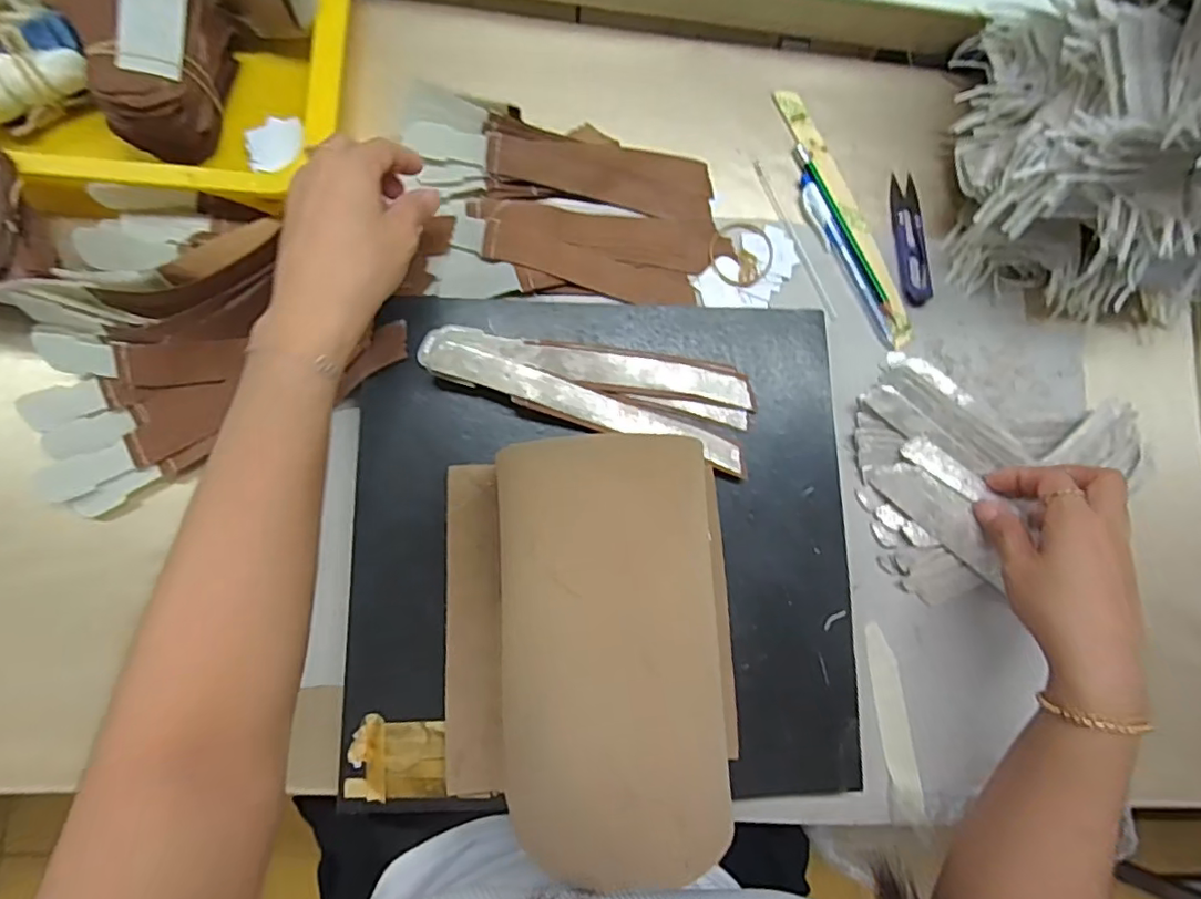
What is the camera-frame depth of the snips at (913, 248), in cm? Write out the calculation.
Opposite edges: (894, 174), (913, 307)
Actual size across the view: about 9.8 cm
Apparent size = sqrt((913 - 894)^2 + (307 - 174)^2) = 134 px
Focal length: about 640 px
Distance = focal length * actual size / apparent size = 640 * 9.8 / 134 = 46.8 cm
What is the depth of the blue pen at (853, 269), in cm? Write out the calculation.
Opposite edges: (799, 178), (893, 346)
Actual size across the view: about 13.7 cm
Apparent size = sqrt((893 - 799)^2 + (346 - 178)^2) = 193 px
Distance = focal length * actual size / apparent size = 640 * 13.7 / 193 = 45.4 cm
